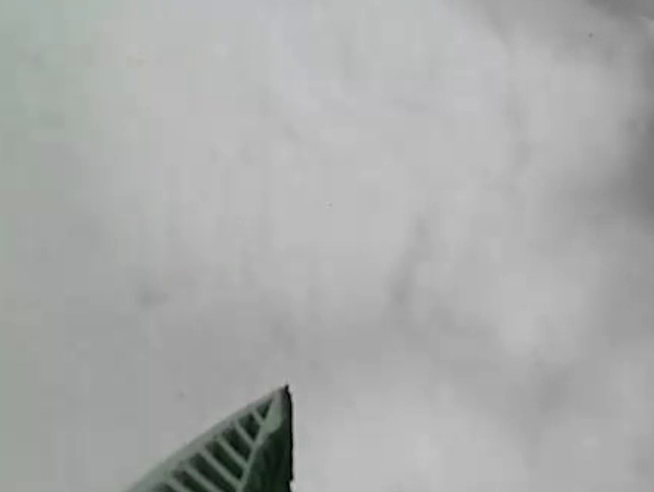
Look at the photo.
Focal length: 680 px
| depth at the surface at x=639, y=365 | 0.164 m. |
| depth at the surface at x=238, y=433 | 0.105 m. |
| depth at the surface at x=512, y=295 | 0.171 m. |
| depth at the surface at x=433, y=274 | 0.174 m. |
| depth at the surface at x=515, y=97 | 0.180 m. |
| depth at the surface at x=504, y=476 | 0.163 m. |
| depth at the surface at x=194, y=281 | 0.182 m. |
